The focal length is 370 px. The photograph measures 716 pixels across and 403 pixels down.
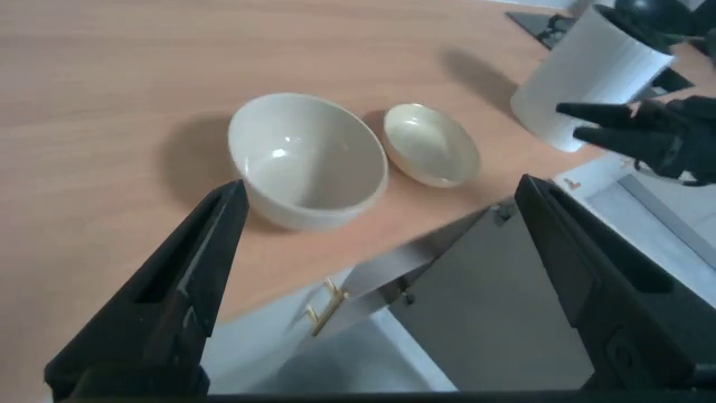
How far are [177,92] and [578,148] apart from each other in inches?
26.61

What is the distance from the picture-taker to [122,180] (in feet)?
0.996

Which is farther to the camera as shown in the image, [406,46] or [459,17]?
[459,17]

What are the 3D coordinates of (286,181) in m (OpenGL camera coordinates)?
(-0.070, 0.025, -0.367)

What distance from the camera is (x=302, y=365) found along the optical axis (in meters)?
1.026

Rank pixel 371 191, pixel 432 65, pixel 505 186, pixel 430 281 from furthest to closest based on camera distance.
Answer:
pixel 430 281 > pixel 432 65 > pixel 505 186 > pixel 371 191

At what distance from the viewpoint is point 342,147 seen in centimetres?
38.1

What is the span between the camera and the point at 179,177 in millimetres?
325

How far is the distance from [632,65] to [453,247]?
0.470 metres

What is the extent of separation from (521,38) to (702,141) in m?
0.807

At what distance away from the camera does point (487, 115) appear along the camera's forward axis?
2.071 ft

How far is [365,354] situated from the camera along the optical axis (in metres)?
1.108

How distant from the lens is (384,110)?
52.1 cm

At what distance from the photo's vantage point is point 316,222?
0.981 ft

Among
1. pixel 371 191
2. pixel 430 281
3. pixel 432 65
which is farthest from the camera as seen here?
pixel 430 281

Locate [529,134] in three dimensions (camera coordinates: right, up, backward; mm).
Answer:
(309, 128, -647)

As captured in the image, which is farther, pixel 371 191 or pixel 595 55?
pixel 595 55

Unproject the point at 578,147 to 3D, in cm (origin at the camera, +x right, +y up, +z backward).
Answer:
(40.2, 10.8, -65.2)

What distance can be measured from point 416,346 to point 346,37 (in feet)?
3.119

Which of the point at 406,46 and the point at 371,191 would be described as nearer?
the point at 371,191

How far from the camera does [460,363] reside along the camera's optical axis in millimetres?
962

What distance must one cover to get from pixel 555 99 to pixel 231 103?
51.2 cm

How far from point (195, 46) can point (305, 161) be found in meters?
0.231
